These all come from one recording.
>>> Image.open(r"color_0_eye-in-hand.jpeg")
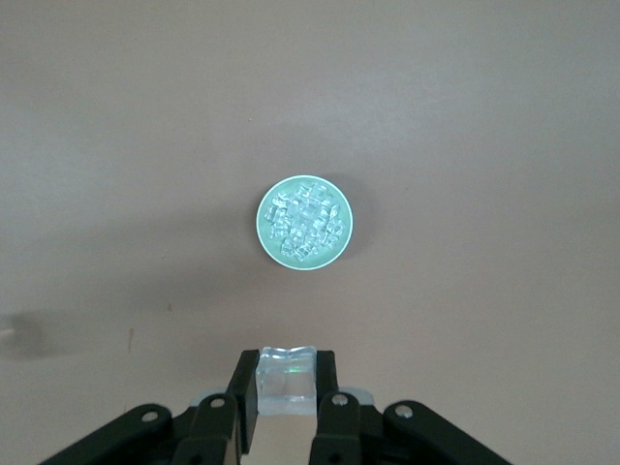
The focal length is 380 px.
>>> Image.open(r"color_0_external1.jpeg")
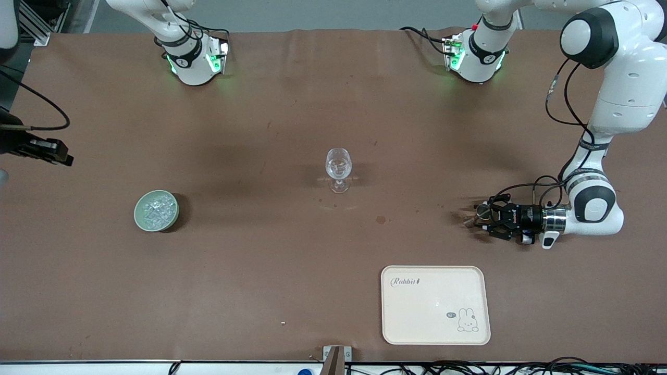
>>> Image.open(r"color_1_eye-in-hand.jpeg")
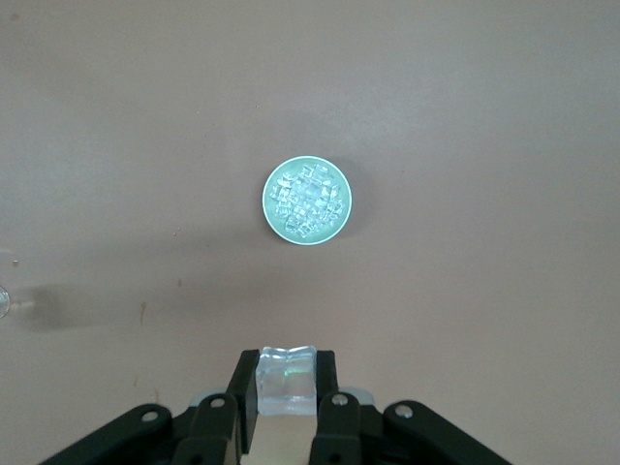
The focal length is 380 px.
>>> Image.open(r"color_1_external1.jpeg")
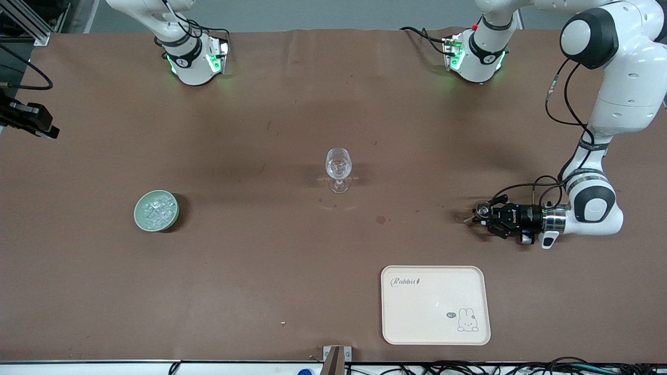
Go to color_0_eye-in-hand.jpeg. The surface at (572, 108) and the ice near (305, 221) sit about 422 mm from each other.
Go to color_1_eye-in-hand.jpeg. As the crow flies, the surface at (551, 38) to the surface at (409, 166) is 286 mm.
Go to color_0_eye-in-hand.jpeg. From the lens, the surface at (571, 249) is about 584 mm away.
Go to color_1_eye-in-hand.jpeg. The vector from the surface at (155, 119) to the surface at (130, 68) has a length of 85 mm.
